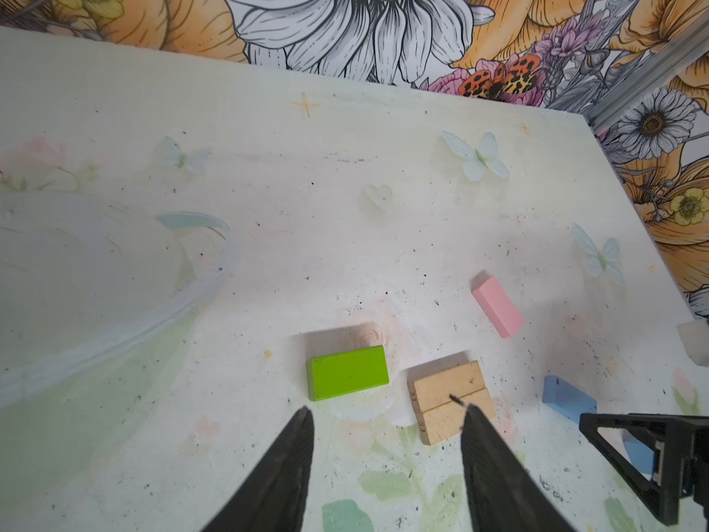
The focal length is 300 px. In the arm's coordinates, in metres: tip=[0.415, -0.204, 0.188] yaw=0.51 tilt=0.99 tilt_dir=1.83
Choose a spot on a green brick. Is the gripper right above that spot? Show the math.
Green brick: pixel (347, 373)
Where the gripper would land: (309, 424)
Error right in the image: about 0.021 m
Error up in the image: about 0.034 m
Image right, in the arm's axes = (cos(yaw), sin(yaw)) = (cos(0.51), sin(0.51)) = (0.873, 0.488)
Image up, in the arm's axes = (-sin(yaw), cos(yaw)) = (-0.488, 0.873)
Move = error right * image right + error up * image up = 0.021 * (0.873, 0.488) + 0.034 * (-0.488, 0.873) = (0.002, 0.040) m
Target = tip + move = (0.415, -0.204) + (0.002, 0.040) = (0.417, -0.164) m
Distance to move = sqrt(0.002^2 + 0.040^2) = 0.040 m
Lined up (within 0.02 m)? 0.040 >= 0.02, so no
